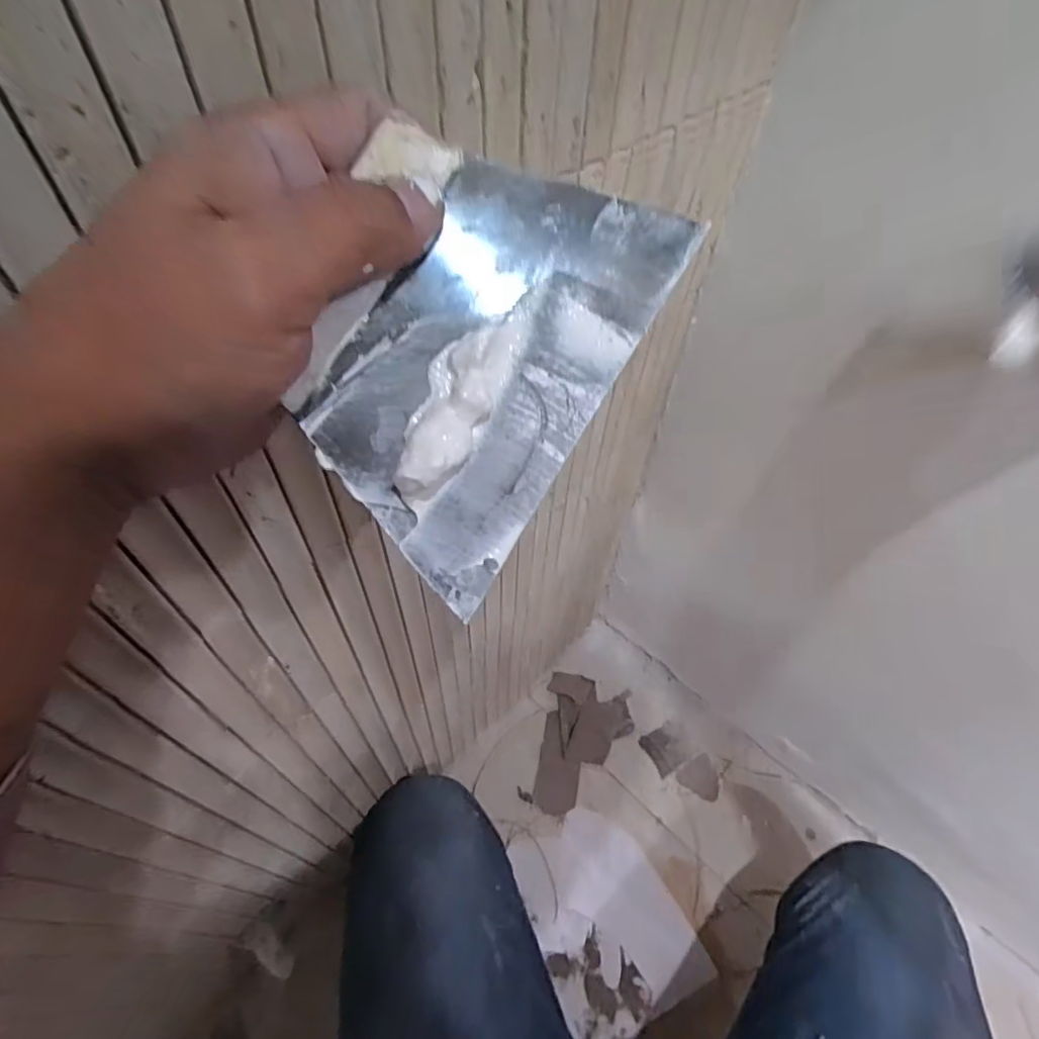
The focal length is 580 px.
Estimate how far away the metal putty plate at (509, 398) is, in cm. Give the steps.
Edges: (702, 223), (462, 621)
Real size ≈ 13.5 cm
Size in pixels = √((702 − 462)² + (621 − 223)²) = 465 px
Depth = focal length × real size ÷ size in pixels = 580 × 13.5 ÷ 465 = 16.8 cm
